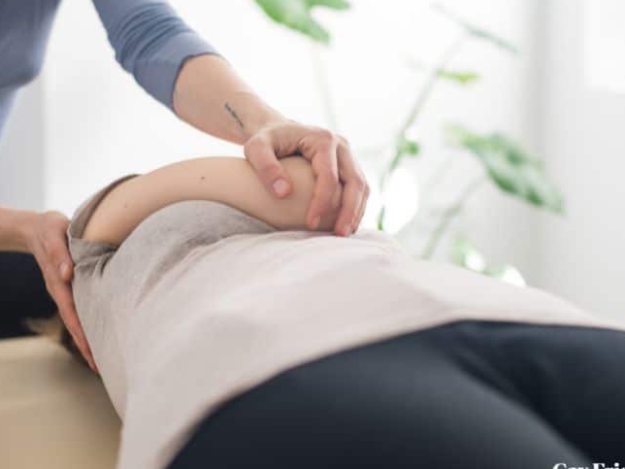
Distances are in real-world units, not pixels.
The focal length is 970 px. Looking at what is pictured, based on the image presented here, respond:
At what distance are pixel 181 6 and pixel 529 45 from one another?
1486 millimetres

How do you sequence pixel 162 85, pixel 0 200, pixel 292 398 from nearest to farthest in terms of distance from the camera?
pixel 292 398 < pixel 162 85 < pixel 0 200

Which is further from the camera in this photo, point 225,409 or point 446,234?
point 446,234

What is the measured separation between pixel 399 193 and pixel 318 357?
7.09ft

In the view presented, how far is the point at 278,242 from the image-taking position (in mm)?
1002

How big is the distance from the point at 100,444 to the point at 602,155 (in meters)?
2.70

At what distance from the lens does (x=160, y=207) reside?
1.22 metres

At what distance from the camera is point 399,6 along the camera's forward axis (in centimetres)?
342

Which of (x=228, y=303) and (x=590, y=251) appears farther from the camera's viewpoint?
(x=590, y=251)

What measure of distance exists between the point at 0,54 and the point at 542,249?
8.59 ft

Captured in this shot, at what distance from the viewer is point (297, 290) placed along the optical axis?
2.67 ft

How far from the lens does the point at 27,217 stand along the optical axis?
1410 millimetres

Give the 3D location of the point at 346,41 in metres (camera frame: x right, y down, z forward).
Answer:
(0.12, -0.66, 3.33)

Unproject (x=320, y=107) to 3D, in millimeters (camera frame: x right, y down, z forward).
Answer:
(28, -433, 3295)

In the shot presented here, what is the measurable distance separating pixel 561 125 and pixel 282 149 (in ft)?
8.77

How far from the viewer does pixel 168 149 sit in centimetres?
298

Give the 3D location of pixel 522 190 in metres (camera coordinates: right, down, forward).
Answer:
(0.61, -0.13, 2.81)

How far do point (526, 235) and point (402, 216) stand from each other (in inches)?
48.7

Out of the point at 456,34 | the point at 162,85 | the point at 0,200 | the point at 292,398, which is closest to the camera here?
the point at 292,398

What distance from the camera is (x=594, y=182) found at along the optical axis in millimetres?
3541

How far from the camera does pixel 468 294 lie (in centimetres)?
79

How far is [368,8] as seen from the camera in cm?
334

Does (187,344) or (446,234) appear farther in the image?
(446,234)
